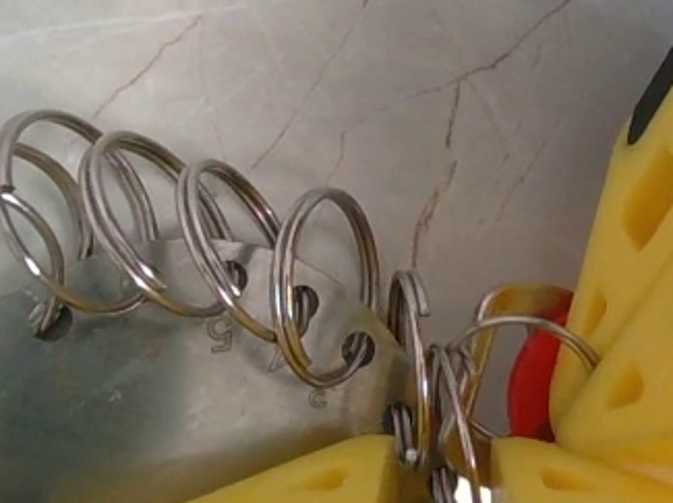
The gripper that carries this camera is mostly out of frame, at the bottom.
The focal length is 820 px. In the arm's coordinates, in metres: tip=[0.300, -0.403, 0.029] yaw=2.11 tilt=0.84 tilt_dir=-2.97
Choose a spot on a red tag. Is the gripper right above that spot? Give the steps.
Red tag: pixel (535, 367)
Spot straight below the gripper: (443, 479)
Gap right in the picture ≈ 0.009 m
Gap up in the picture ≈ 0.012 m
Picture right, in the arm's axes = (cos(yaw), sin(yaw)) = (cos(2.11), sin(2.11)) = (-0.513, 0.858)
Picture up, in the arm's axes = (-sin(yaw), cos(yaw)) = (-0.858, -0.513)
Move = gap right × picture right + gap up × picture up = 0.009 × (-0.513, 0.858) + 0.012 × (-0.858, -0.513) = (-0.015, 0.002) m
New position = tip + move = (0.300, -0.403) + (-0.015, 0.002) = (0.285, -0.401) m
Length of the move = √((-0.015)² + 0.002²) = 0.015 m
Lined up (within 0.02 m)? 0.015 < 0.02, so yes
